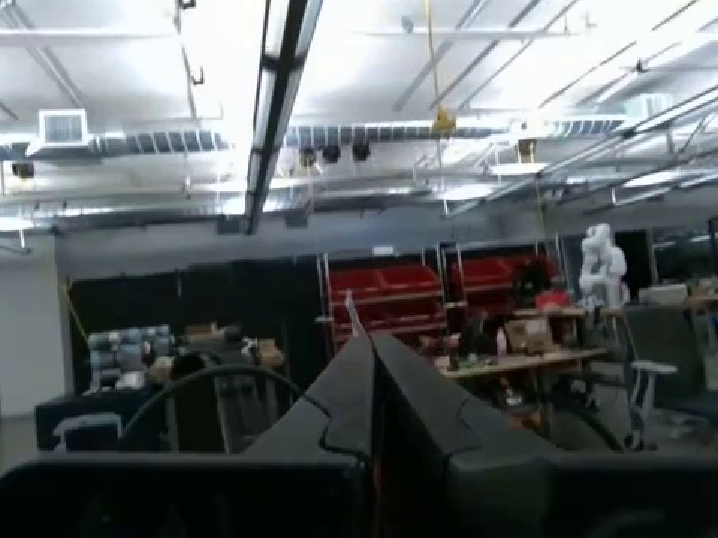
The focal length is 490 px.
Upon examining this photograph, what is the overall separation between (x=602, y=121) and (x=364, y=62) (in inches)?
103.14

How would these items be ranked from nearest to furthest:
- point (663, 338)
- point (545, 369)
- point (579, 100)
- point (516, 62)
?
point (663, 338) < point (545, 369) < point (516, 62) < point (579, 100)

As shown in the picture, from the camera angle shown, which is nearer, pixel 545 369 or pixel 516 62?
pixel 545 369

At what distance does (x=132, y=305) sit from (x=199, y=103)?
200.1 cm

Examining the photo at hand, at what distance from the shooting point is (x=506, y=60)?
4058mm

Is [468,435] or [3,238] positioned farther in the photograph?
[3,238]

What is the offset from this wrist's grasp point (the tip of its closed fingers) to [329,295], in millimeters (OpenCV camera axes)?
(-275, 219, 4289)

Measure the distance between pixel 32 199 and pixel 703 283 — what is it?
6869mm

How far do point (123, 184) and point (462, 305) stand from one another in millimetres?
3478

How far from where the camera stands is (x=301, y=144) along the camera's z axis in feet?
14.576

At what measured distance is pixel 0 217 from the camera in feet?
15.043

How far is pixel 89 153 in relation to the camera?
3903 mm

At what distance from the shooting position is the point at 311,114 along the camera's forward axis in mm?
4318

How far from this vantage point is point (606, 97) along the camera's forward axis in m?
4.901

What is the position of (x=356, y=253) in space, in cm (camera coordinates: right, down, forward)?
(-3.3, -15.9, 494.1)

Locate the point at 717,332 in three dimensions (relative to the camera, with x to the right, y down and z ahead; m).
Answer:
(3.542, 0.632, 5.060)

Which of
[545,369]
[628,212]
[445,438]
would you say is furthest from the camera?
[628,212]

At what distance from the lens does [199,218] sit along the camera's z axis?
4.895m

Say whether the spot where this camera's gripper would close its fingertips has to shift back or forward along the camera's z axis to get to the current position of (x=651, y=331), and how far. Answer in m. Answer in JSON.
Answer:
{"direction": "forward", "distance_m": 3.092}

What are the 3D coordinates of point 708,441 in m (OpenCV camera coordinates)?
(2.027, 1.008, 2.964)

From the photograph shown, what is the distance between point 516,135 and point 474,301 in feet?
5.620

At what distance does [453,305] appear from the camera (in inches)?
173.19

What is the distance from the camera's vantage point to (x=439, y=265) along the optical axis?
482.5 centimetres

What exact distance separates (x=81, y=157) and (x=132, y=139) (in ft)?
1.575

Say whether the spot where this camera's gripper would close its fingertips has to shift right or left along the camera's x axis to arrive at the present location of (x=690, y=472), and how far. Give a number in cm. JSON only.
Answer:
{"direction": "right", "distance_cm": 2.2}

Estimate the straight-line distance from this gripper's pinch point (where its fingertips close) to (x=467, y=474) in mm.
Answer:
56

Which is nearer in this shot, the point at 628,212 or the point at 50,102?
the point at 50,102
